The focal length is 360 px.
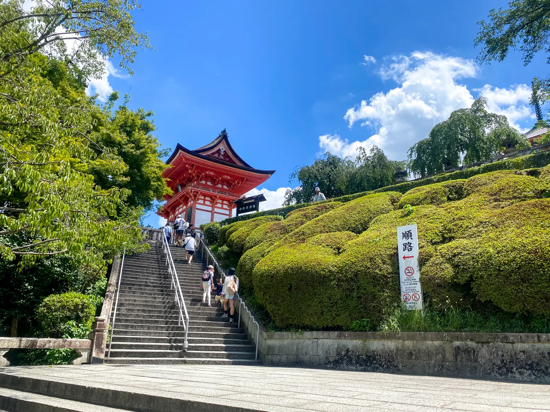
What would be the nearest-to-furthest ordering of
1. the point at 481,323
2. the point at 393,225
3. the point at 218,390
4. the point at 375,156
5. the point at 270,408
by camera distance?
1. the point at 270,408
2. the point at 218,390
3. the point at 481,323
4. the point at 393,225
5. the point at 375,156

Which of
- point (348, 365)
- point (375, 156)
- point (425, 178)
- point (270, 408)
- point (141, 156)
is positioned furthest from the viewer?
point (375, 156)

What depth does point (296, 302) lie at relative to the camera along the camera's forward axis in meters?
8.32

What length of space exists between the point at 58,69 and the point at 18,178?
12.6 m

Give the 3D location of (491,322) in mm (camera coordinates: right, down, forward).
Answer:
(3538, 1908, 5910)

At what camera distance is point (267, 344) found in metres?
8.84

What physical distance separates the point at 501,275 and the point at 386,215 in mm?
4325

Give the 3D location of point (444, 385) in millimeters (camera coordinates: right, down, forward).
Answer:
(2092, 2216, 4445)

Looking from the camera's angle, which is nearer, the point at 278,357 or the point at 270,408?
the point at 270,408

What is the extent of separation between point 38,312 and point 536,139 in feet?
99.3

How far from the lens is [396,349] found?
668 centimetres

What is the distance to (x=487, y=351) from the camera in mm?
5668

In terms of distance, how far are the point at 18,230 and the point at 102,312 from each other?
4264mm

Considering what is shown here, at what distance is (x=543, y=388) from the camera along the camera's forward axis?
14.5 ft

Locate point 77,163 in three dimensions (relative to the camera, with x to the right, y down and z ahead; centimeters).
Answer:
(-602, -129, 1104)

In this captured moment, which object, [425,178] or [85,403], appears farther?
[425,178]

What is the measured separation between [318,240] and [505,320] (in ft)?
15.7

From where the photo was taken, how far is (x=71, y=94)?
14047mm

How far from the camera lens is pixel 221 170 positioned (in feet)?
93.1

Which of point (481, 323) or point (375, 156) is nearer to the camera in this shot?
point (481, 323)

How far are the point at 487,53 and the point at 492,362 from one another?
546 inches

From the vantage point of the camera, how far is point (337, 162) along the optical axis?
27031 millimetres

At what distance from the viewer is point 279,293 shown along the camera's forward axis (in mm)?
8633
